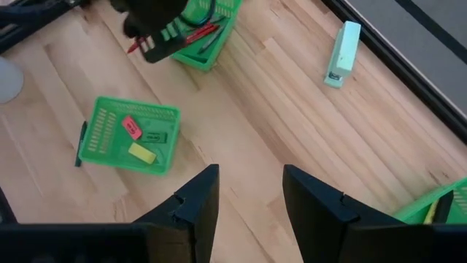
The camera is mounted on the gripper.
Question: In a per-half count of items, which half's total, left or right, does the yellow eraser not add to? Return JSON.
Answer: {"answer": "right"}

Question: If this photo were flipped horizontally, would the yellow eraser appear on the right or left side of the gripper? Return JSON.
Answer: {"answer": "right"}

